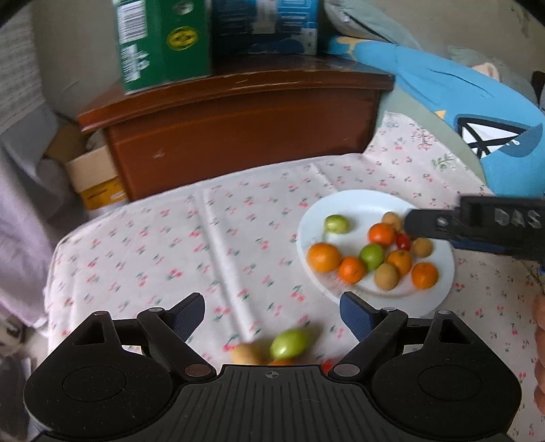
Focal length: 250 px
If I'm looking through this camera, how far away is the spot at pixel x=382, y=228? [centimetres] 28.4
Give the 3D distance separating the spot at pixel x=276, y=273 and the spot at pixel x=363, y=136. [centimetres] 32.7
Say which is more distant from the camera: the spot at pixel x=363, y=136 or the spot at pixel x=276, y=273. spot at pixel x=363, y=136
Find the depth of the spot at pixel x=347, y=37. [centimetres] 43.2
